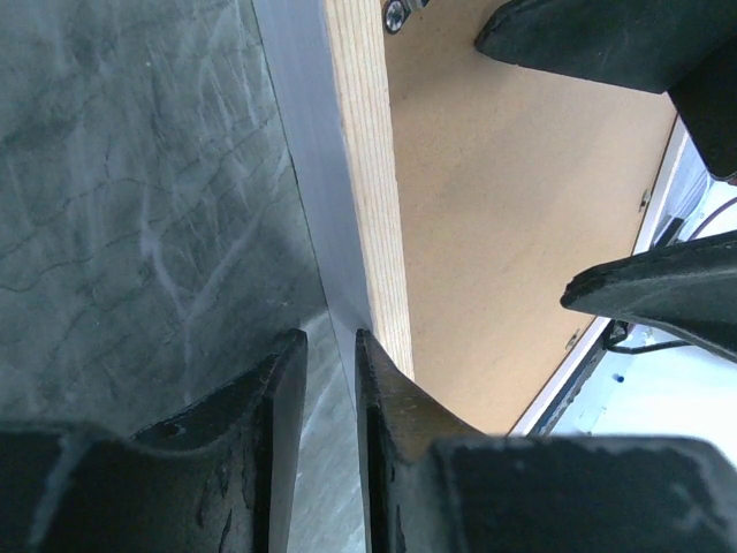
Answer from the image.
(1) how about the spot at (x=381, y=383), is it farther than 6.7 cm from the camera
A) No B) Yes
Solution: B)
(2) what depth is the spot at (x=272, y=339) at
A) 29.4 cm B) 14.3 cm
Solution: B)
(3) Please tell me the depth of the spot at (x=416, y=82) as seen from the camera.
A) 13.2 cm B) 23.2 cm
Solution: A)
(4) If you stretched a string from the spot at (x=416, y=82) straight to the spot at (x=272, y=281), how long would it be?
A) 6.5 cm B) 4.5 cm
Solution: A)
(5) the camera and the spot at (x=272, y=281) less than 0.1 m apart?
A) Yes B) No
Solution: B)
